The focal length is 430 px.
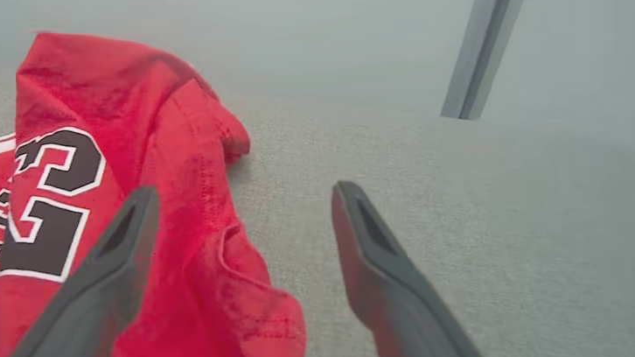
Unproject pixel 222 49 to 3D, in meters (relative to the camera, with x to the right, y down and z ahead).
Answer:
(-0.167, -0.228, 0.742)

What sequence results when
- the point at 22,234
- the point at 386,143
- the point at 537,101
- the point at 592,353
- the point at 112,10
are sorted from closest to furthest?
the point at 22,234, the point at 592,353, the point at 386,143, the point at 112,10, the point at 537,101

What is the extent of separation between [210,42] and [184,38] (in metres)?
0.047

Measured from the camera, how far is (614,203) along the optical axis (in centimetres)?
36.4

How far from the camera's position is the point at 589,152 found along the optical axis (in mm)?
439

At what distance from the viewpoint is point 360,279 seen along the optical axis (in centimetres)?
8.8

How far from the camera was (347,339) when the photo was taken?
212mm

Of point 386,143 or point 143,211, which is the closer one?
point 143,211

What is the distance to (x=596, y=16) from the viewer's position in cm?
69.3

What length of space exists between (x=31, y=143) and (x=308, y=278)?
0.172 metres

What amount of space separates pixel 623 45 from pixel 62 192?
0.801 meters

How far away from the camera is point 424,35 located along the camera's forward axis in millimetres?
718

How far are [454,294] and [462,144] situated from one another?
190mm

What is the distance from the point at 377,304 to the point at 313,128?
316 millimetres

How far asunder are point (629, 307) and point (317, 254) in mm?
171

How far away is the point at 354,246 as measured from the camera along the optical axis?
91 mm

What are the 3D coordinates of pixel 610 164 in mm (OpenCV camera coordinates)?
(254, -13, 426)

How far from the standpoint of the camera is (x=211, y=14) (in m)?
0.709

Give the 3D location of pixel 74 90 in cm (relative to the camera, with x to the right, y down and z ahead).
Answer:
(-14.5, -5.3, 23.8)

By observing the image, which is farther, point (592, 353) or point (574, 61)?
point (574, 61)

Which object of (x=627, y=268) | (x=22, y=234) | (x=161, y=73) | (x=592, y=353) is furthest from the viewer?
(x=627, y=268)

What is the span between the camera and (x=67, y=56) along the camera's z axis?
23.5 centimetres

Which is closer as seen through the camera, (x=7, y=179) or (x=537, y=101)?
(x=7, y=179)
